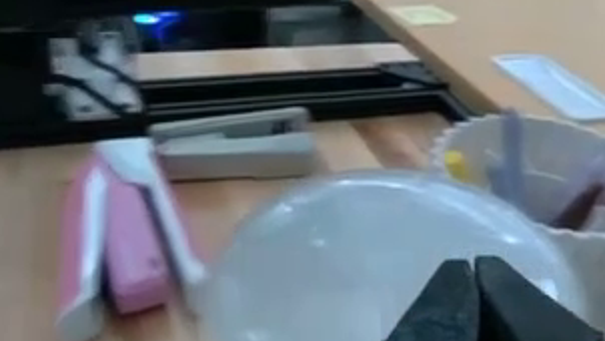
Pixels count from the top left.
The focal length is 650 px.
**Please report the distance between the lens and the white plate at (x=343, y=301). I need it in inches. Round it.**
Depth: 6 inches.

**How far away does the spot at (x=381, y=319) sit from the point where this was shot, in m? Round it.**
The camera is 0.15 metres from the spot at (x=381, y=319).

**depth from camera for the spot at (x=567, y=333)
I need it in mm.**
It's 72 millimetres away.

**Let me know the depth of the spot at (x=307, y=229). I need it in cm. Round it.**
Looks like 17 centimetres.

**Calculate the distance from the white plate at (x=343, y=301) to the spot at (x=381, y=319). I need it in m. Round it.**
About 0.01 metres apart.

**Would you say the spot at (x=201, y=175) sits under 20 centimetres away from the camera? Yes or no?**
no

